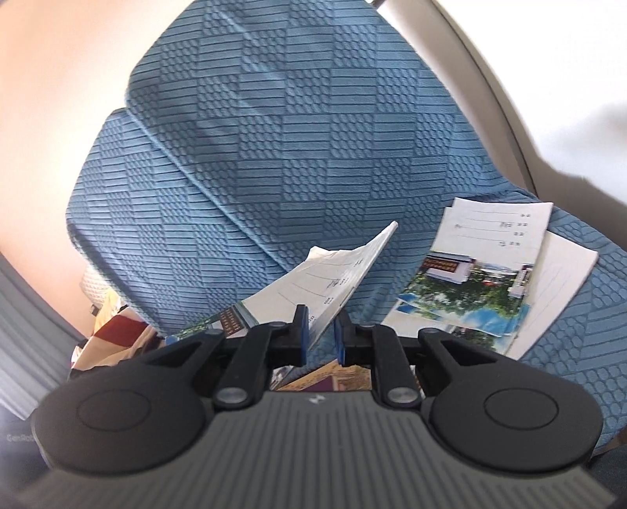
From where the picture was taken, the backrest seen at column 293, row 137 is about 15 in away.
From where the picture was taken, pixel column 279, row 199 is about 16 in away.
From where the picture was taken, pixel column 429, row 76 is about 13 in away.
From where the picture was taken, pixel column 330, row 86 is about 15 in away.
